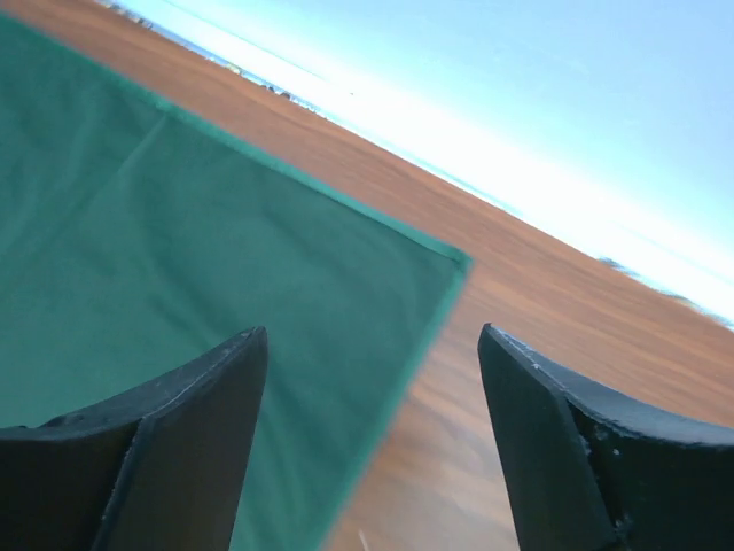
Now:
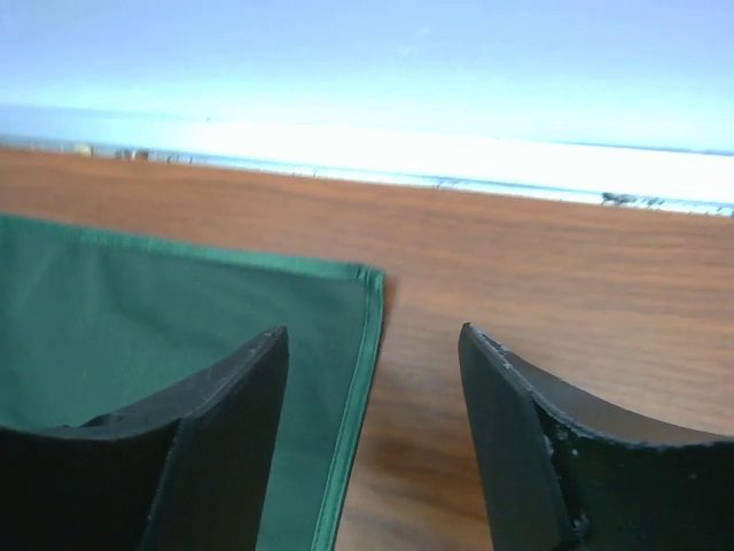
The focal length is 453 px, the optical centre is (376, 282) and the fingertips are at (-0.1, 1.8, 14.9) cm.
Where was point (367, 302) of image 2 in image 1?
[453, 275]
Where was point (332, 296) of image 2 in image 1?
[430, 262]
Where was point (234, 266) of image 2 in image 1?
[364, 217]
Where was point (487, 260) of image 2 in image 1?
[534, 274]
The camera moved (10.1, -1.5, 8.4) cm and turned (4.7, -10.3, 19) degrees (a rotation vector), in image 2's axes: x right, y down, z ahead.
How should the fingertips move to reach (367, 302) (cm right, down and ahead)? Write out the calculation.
In image 1: (453, 275)
Lens distortion: small
With the camera's turn undone = (453, 275) rotated by (-4.7, 10.3, -19) degrees = (538, 272)
Disparity in x = 538 - 367 = 171 px
Pixels from centre = 538 - 376 = 162 px
Depth = (focal length * move right - pixels from centre * move ahead) / disparity = (453 * 10.1 - 162 * 8.4) / 171 = (4575.3 - 1360.8) / 171 = 3214.5 / 171 = 18.8 cm
Right of the camera = (x - centre x) * depth / focal length = (367 - 376) * 18.8 / 453 = -0.4 cm
Down from the camera = (y - centre y) * depth / focal length = (302 - 282) * 18.8 / 453 = 0.8 cm
Offset = (right, down, depth) - fingertips = (-0.4, 0.8, 18.8) - (-0.1, 1.8, 14.9) = (-0.3, -1.0, 3.9) cm
Between the fingers? no
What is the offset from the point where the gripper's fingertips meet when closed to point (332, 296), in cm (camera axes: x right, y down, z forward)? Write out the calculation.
In image 1: (430, 262)
Lens distortion: small
With the camera's turn undone = (430, 262) rotated by (-4.7, 10.3, -19) degrees = (510, 268)
Disparity in x = 510 - 332 = 178 px
Pixels from centre = 510 - 376 = 134 px
Depth = (focal length * move right - pixels from centre * move ahead) / disparity = (453 * 10.1 - 134 * 8.4) / 178 = (4575.3 - 1125.6) / 178 = 3449.7 / 178 = 19.4 cm
Right of the camera = (x - centre x) * depth / focal length = (332 - 376) * 19.4 / 453 = -1.9 cm
Down from the camera = (y - centre y) * depth / focal length = (296 - 282) * 19.4 / 453 = 0.6 cm
Offset = (right, down, depth) - fingertips = (-1.9, 0.6, 19.4) - (-0.1, 1.8, 14.9) = (-1.8, -1.2, 4.5) cm
Between the fingers? no
